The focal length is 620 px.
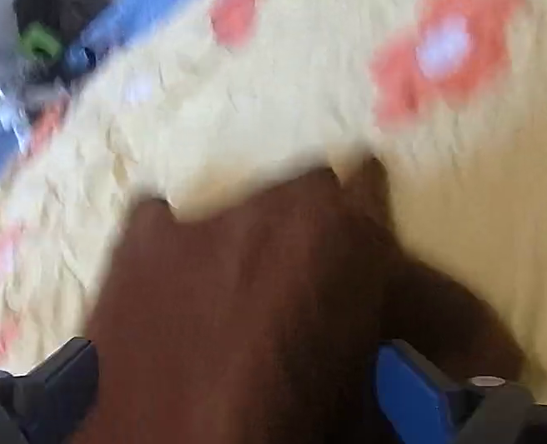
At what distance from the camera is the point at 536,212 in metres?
0.205

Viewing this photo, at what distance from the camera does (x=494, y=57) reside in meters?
0.269

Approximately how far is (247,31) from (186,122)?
0.332ft

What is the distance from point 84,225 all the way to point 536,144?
42.4cm

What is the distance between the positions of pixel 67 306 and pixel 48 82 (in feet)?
2.670

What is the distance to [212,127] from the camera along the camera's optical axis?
45.9 cm

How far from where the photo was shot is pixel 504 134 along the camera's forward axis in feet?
0.780

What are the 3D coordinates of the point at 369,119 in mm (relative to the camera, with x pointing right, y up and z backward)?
(50, 53, -316)

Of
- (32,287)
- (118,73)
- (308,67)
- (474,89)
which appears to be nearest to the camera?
(474,89)

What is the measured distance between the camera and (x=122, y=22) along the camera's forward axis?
42.93 inches

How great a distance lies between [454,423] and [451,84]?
8.68 inches

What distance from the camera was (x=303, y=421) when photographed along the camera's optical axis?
0.176 metres

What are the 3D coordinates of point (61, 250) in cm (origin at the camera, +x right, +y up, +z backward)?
(-19.6, -2.7, -55.2)

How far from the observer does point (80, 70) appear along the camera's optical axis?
1176 millimetres

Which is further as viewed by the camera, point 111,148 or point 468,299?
point 111,148

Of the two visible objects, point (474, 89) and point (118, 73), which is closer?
point (474, 89)

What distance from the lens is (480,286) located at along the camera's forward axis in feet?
0.677
